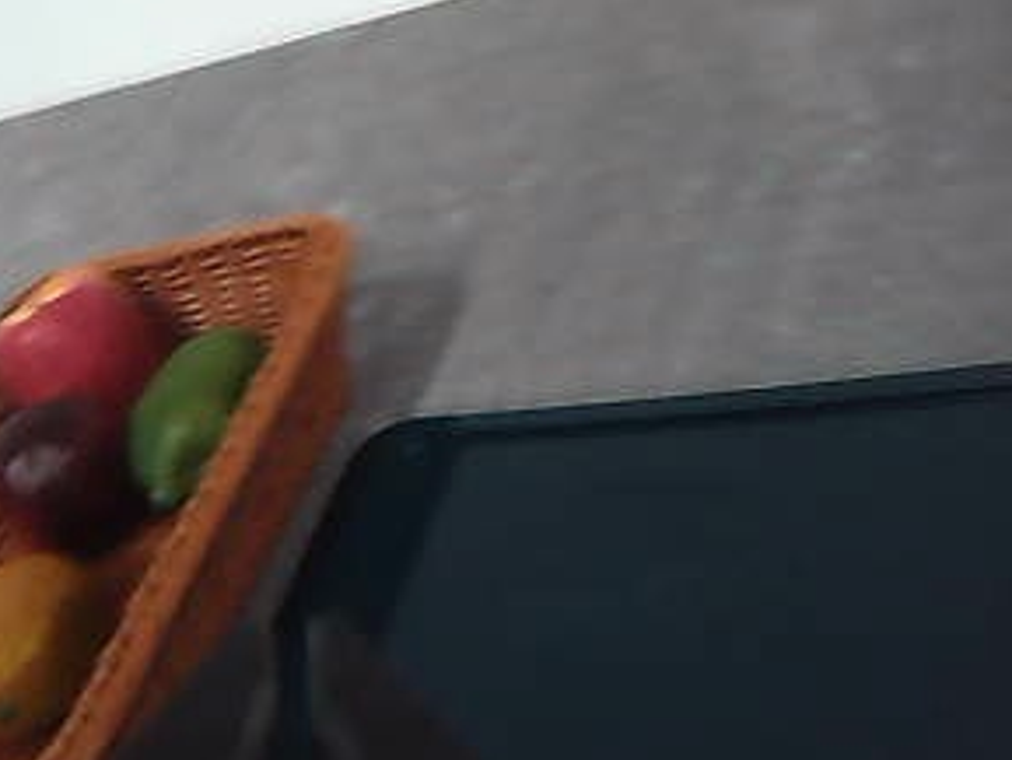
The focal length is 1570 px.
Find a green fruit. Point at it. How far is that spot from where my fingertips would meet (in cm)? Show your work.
Where the fingertips would meet: pixel (297, 672), depth ≈ 12.3 cm
Green fruit: pixel (180, 418), depth ≈ 59.0 cm
Ahead = object depth − fingertip depth = 59.0 − 12.3 = 46.7 cm
Right of the fingertips ≈ -4.0 cm
Down from the fingertips ≈ 1.7 cm
Straight-line distance = √(ahead² + right² + down²) = √(46.7² + (-4.0)² + 1.7²) = 46.9 cm
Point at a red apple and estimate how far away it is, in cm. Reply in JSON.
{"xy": [82, 334], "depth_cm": 65.4}
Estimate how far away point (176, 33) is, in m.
1.009
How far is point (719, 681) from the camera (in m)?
0.446
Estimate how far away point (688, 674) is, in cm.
45.3
